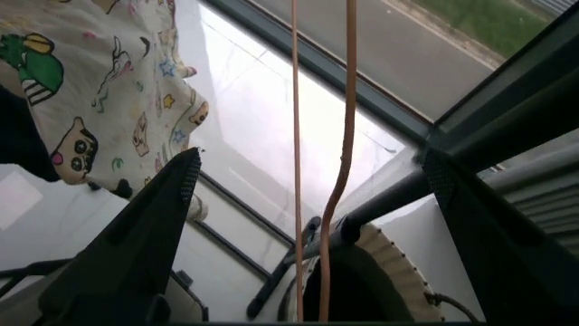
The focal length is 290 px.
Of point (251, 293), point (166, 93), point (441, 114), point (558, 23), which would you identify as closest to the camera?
point (166, 93)

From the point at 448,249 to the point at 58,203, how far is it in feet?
4.667

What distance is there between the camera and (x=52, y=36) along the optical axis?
0.616ft

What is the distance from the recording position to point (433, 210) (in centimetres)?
114.6

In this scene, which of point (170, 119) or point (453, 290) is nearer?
point (170, 119)

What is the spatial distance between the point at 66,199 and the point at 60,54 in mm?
1059

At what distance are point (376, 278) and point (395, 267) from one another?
0.128 m

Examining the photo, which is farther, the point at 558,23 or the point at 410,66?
the point at 410,66

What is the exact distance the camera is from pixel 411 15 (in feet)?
3.205

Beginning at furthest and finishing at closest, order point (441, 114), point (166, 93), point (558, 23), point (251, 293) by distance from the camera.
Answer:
point (441, 114) → point (251, 293) → point (558, 23) → point (166, 93)

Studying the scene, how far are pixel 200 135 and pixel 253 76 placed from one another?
0.346 m

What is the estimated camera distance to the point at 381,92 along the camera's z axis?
48.54 inches

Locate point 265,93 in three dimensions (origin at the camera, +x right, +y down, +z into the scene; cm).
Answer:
(-9.6, -29.6, 124.2)

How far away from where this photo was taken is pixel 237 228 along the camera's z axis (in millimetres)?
1054

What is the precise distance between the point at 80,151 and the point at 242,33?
1.251 m

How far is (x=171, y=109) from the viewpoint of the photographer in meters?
0.466

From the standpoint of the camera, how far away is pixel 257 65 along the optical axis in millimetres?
1280

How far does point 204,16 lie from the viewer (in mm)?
1341

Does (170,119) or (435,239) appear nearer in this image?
(170,119)

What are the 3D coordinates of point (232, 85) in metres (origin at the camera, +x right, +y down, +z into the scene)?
(-0.238, -0.331, 1.241)

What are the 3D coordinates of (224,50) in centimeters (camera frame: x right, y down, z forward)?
(-28.0, -50.1, 129.1)

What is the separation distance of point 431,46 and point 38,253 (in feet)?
4.928

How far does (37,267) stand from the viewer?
94.2 cm
